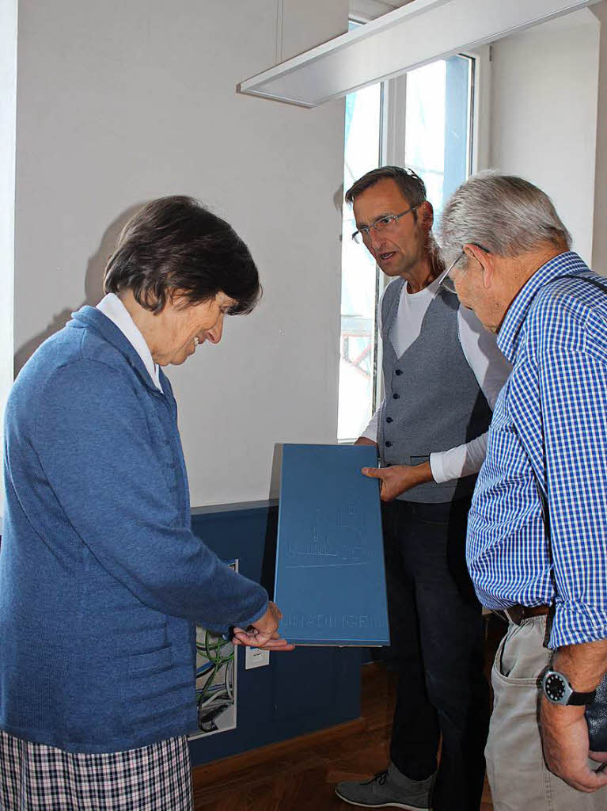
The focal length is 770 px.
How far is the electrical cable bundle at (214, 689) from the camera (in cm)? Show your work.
Opposite edges: (209, 632), (209, 734)
Actual size ~ 32.8 cm
Apparent size = 734 - 632 = 102 px
Distance from the camera = focal length * actual size / apparent size = 770 * 32.8 / 102 = 247.6 cm
